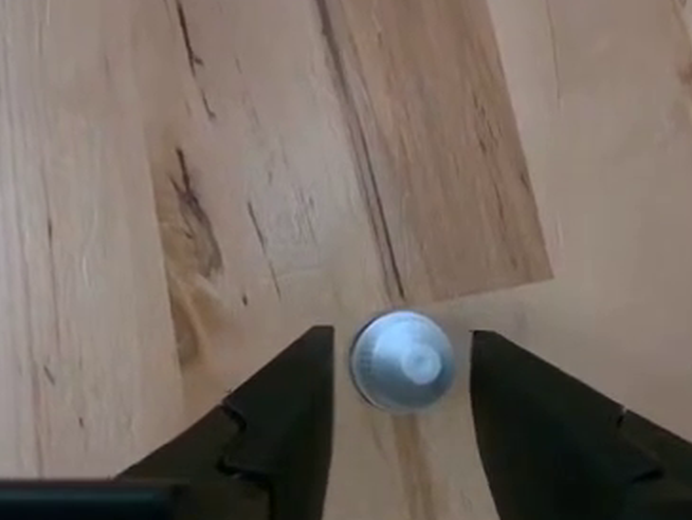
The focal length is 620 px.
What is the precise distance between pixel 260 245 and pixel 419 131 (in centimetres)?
4.7

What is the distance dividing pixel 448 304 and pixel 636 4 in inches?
3.60

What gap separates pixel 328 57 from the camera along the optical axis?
0.149 m

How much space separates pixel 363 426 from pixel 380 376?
0.133 feet

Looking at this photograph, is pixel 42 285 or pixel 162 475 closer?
pixel 162 475

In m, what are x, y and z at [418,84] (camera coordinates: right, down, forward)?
(0.018, -0.043, 0.148)

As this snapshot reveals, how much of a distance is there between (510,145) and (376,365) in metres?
0.073

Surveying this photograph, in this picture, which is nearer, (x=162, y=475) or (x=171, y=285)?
(x=162, y=475)

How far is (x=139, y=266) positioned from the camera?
0.460 ft

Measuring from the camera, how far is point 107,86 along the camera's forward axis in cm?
14.6

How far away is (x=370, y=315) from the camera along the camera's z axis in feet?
0.460

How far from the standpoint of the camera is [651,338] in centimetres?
14.2

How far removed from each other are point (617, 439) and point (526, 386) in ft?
0.051

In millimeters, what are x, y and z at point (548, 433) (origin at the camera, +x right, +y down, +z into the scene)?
(23, 20, 70)

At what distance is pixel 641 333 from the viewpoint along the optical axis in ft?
0.465

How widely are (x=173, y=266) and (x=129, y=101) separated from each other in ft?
0.135

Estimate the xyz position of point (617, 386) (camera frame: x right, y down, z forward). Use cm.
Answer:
(6.2, 2.9, 14.0)

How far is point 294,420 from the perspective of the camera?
0.074 metres

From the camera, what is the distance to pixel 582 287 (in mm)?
143

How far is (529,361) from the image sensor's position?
0.090 m
